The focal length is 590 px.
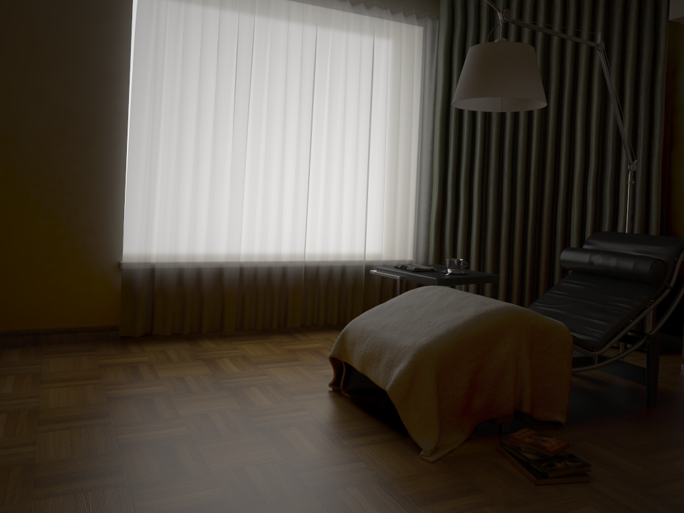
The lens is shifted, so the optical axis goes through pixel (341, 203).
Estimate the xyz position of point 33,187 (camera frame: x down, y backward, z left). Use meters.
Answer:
(-0.09, -3.35, 1.75)

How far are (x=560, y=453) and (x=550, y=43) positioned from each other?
293cm

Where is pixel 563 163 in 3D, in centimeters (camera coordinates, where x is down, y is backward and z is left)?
(-28, -409, -153)

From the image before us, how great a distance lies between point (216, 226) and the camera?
3.73m

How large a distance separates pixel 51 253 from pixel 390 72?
252 cm

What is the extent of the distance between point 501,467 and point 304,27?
2.92m

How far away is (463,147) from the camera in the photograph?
4.26m

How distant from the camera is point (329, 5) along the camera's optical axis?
3.99 meters

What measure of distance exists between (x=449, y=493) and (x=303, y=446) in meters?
0.57

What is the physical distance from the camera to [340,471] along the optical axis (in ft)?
6.55

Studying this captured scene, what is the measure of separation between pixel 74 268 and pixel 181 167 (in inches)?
33.5

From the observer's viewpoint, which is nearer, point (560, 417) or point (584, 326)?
point (560, 417)

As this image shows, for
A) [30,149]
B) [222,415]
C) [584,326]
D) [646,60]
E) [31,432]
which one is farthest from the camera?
[646,60]

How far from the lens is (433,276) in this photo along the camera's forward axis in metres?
3.22

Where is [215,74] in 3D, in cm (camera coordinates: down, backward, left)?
(-81, -370, 79)

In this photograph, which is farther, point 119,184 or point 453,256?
point 453,256

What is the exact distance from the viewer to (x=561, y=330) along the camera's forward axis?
253cm

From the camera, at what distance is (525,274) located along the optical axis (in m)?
4.17

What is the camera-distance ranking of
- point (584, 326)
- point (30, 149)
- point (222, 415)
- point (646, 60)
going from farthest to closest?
point (646, 60)
point (30, 149)
point (584, 326)
point (222, 415)

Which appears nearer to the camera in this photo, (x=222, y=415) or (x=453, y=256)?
(x=222, y=415)

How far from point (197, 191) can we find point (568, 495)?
2.60m

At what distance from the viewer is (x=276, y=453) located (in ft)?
6.95

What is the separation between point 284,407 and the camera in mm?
2579
